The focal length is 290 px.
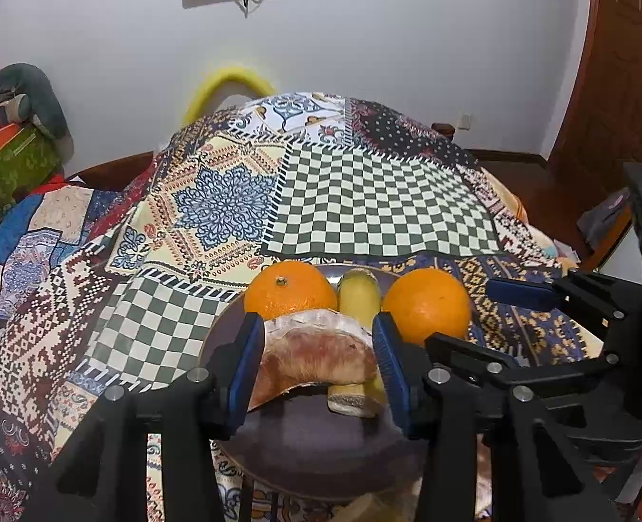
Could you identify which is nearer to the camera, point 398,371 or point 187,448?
point 187,448

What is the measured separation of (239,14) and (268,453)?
132.1cm

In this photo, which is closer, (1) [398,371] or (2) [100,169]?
(1) [398,371]

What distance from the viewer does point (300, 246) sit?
0.297 metres

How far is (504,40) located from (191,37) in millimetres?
1576

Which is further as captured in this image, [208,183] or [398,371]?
[208,183]

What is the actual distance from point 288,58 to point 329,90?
9.81 inches

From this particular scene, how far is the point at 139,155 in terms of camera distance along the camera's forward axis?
0.634 m

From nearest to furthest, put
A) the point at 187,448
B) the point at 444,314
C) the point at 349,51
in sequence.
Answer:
the point at 187,448 < the point at 444,314 < the point at 349,51

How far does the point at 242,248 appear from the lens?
291mm

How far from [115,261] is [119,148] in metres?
1.280

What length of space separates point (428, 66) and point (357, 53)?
0.380 meters

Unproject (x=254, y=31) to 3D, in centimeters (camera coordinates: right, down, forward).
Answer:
(-27.1, -93.2, 89.9)

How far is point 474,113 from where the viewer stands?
1.372m

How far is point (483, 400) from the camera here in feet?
0.212

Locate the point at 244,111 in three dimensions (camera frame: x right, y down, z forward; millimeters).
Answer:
(-125, -245, 424)

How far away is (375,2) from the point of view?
0.865m

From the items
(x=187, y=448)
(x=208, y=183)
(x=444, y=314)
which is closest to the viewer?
(x=187, y=448)

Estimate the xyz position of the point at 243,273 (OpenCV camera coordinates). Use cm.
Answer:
(-7.3, 1.2, 27.0)

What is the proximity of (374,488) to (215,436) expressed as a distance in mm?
111

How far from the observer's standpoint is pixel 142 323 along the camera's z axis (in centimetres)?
20.6

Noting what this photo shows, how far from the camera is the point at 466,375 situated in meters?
0.121

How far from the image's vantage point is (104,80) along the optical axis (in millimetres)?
842
